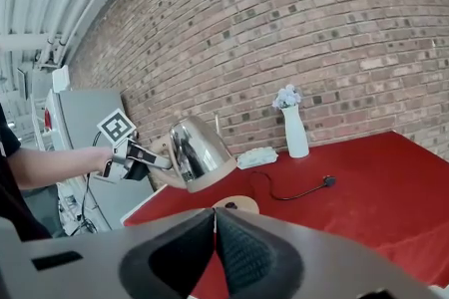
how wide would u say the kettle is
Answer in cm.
19.1cm
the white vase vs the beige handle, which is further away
the white vase
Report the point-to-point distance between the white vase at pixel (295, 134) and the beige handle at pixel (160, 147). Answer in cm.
57.7cm
